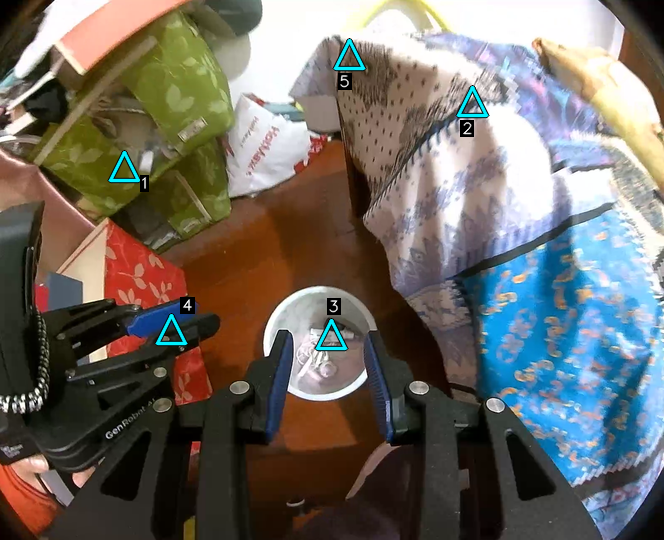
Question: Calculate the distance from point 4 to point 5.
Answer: Roughly 13.3 inches.

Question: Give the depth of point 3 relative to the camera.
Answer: Looks like 21.5 inches.

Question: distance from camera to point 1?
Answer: Looks like 14.7 inches.

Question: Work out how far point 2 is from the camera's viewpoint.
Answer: The depth is 5.6 inches.

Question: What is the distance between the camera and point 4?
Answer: Roughly 5.0 inches from the viewpoint.

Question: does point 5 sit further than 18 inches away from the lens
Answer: no

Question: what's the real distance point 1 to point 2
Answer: Roughly 23.2 inches.

